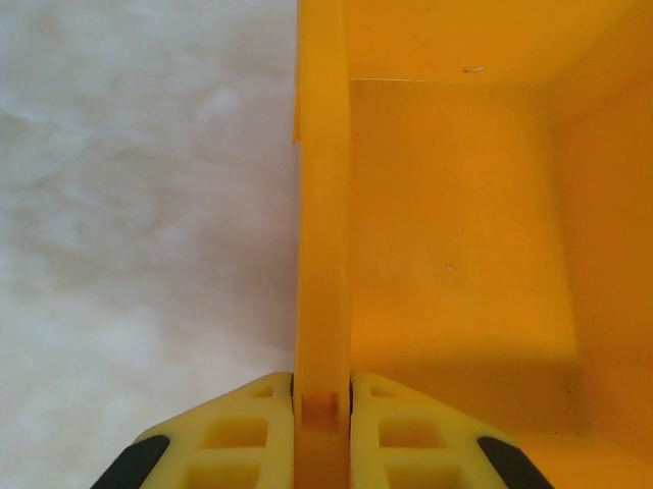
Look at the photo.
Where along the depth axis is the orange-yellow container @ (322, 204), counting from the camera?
3.1 in
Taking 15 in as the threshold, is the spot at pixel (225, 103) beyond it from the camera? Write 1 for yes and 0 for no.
0
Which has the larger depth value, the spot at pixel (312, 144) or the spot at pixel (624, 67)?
The spot at pixel (624, 67)
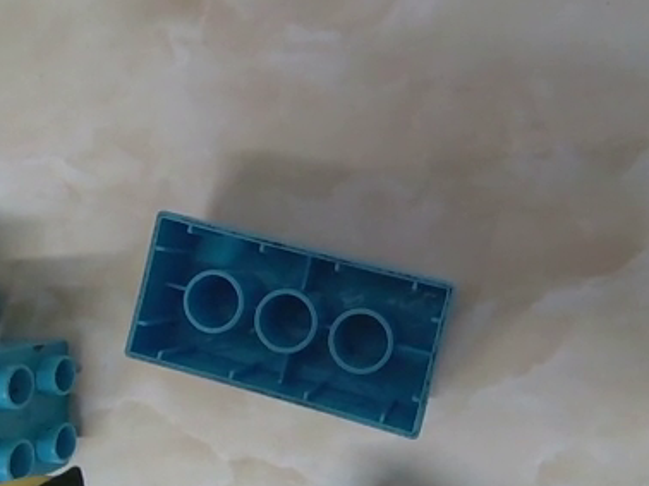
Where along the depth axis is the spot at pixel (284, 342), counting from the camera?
5.5 in
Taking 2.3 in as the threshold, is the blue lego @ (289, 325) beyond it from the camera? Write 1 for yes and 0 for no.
1
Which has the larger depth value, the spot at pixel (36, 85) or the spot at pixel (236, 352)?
The spot at pixel (36, 85)
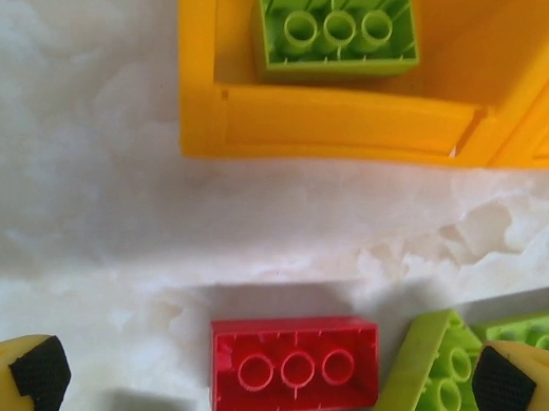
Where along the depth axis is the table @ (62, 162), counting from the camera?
6.4 in
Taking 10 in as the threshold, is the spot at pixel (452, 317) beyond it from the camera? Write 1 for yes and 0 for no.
0
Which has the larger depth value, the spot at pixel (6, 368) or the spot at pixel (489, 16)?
The spot at pixel (489, 16)
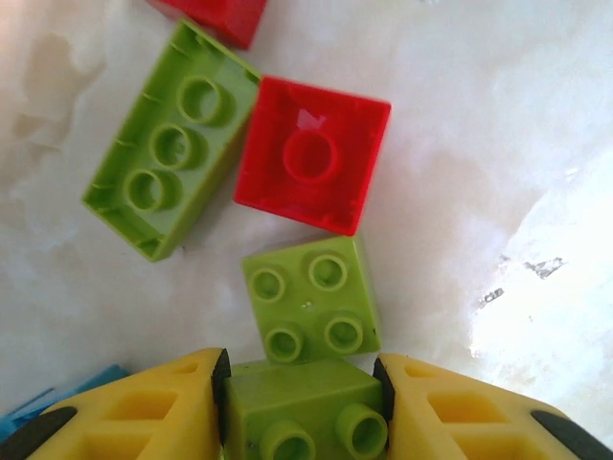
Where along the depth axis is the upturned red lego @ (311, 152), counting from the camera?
3.7 in
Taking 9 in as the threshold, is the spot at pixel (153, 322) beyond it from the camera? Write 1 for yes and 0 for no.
0
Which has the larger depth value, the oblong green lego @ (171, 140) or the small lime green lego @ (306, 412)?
The oblong green lego
